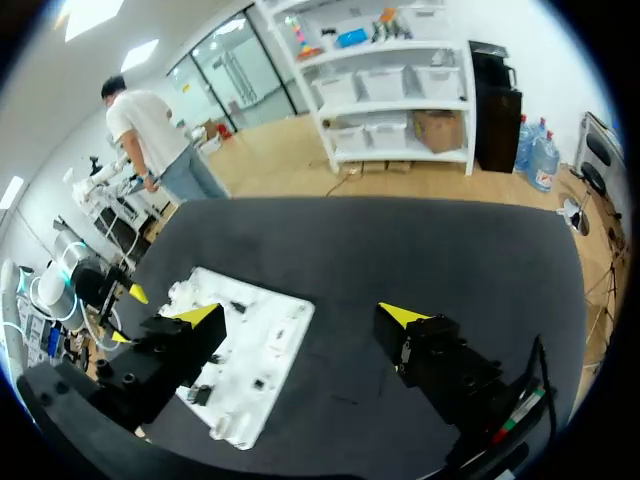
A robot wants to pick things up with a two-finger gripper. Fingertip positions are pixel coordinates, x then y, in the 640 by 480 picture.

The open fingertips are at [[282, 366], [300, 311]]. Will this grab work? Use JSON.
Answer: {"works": true}

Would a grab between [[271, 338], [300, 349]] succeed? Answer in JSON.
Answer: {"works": true}

